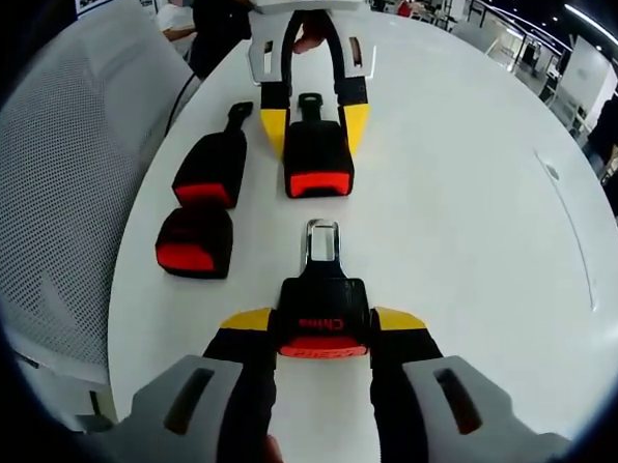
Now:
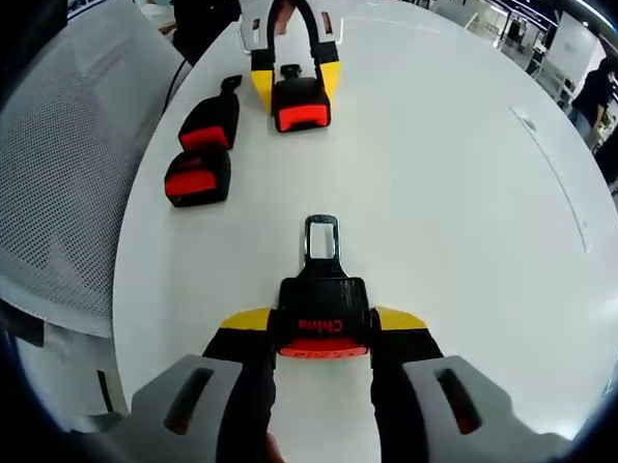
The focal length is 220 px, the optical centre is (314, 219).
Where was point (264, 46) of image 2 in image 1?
[277, 78]
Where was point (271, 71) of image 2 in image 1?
[285, 110]
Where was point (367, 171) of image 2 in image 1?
[391, 252]
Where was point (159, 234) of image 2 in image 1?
[152, 299]
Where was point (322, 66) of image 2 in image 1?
[347, 109]
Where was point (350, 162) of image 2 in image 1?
[373, 239]
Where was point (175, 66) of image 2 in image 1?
[183, 80]
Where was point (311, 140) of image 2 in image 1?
[329, 205]
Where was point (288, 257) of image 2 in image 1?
hidden
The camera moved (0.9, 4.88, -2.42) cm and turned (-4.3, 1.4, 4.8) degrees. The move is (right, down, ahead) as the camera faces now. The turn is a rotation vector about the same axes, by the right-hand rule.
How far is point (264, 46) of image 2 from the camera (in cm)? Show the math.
In image 1: (277, 78)
Lens distortion: too large to triangulate
Depth by eye ≈ 14.9 cm
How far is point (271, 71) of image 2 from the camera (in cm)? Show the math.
In image 1: (285, 110)
Lens distortion: too large to triangulate
Depth by eye ≈ 16.6 cm
